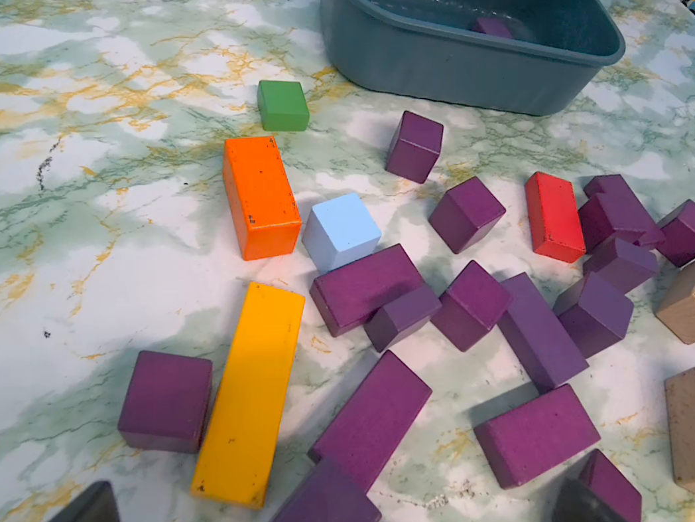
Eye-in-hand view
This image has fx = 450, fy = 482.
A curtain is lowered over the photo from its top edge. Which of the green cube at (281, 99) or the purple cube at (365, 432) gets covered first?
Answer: the green cube
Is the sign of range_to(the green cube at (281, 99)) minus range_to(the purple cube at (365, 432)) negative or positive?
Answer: positive
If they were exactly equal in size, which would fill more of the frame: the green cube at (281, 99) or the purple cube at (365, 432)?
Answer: the purple cube
